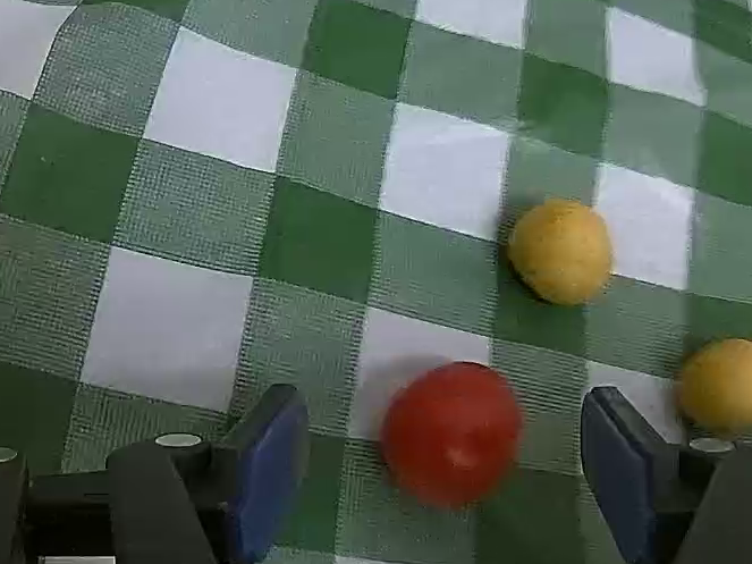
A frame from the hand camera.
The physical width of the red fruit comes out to 31 mm.
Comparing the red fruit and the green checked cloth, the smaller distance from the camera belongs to the red fruit.
